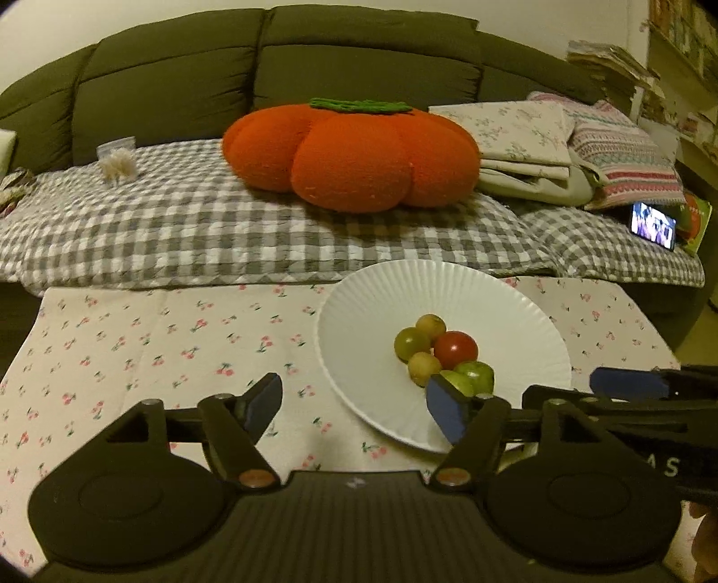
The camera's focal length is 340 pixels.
Point (x=456, y=30) lies at roughly 66.4 centimetres from the camera.
The estimated depth of point (x=159, y=391) from the camera is 23.2 centimetres.
Of point (x=475, y=194) and point (x=328, y=58), the camera is farther from point (x=328, y=58).
Comparing point (x=500, y=32) and point (x=578, y=324), the smaller distance from the camera belongs to point (x=578, y=324).
From where the picture was taken, point (x=630, y=233) is about 48.3 centimetres away.
A straight line from point (x=578, y=324) to point (x=475, y=194) would be 28.0 centimetres long.
The estimated distance from point (x=500, y=32) to point (x=328, y=58) is 67.0 centimetres.
